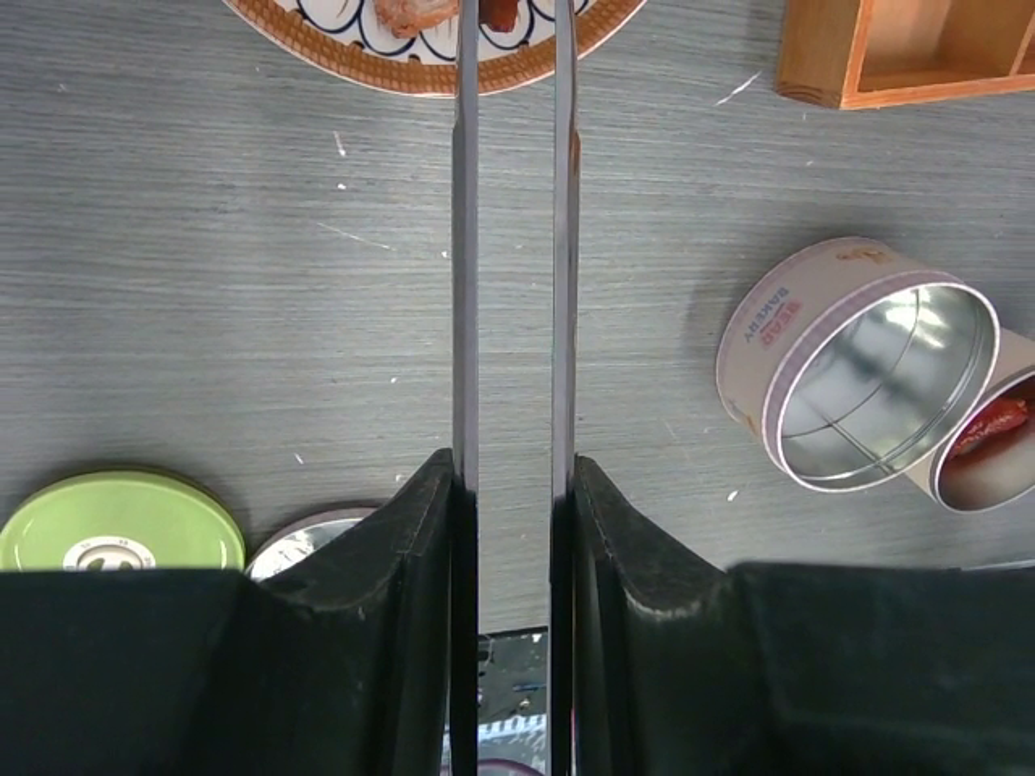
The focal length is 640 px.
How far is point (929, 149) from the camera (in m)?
0.344
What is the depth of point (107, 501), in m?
0.312
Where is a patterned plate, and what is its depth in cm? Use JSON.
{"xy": [340, 36], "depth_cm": 22.4}
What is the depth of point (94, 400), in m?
0.299
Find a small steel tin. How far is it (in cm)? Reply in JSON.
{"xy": [857, 356], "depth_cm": 41.2}
